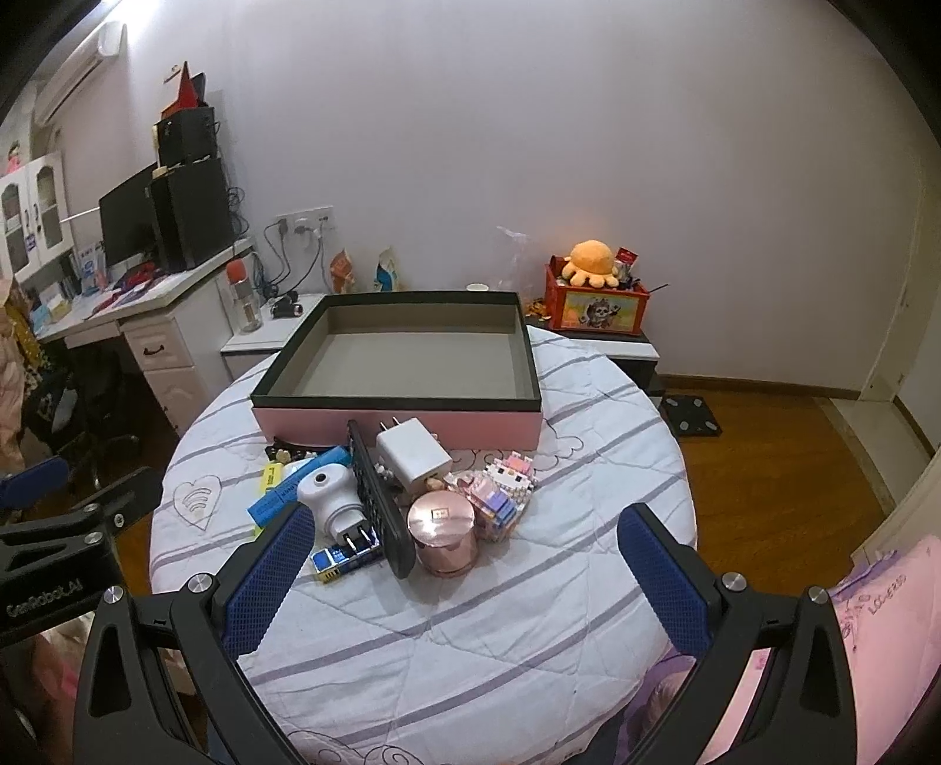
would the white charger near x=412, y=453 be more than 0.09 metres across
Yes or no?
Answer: no
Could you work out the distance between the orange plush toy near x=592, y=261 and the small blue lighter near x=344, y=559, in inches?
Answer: The distance is about 43.0 inches.
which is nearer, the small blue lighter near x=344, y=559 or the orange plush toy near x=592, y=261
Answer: It looks like the small blue lighter is nearer.
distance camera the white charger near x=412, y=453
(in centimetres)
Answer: 27.3 centimetres from the camera.
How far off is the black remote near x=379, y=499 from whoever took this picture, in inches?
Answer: Roughly 9.3 inches.
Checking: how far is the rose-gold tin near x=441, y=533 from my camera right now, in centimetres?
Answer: Its depth is about 22.4 centimetres.
